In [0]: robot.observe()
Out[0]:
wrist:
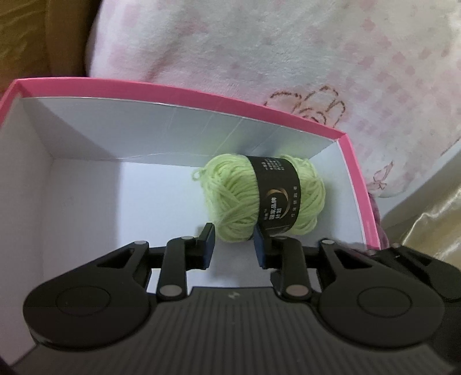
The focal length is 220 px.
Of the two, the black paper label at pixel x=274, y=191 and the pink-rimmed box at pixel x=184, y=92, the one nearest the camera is the pink-rimmed box.
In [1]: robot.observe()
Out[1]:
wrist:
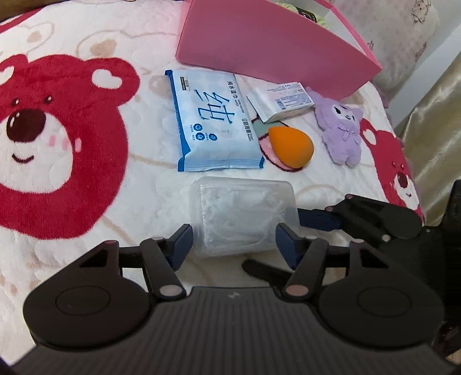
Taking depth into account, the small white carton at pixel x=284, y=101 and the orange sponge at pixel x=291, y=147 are 6.7cm apart.
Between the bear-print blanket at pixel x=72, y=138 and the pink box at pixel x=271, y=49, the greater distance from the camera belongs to the pink box.
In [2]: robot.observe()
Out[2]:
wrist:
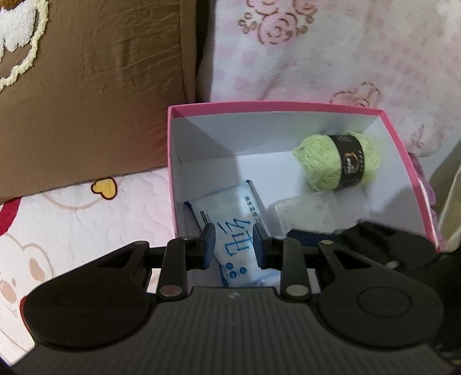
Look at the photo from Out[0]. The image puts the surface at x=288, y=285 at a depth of 6.3cm.
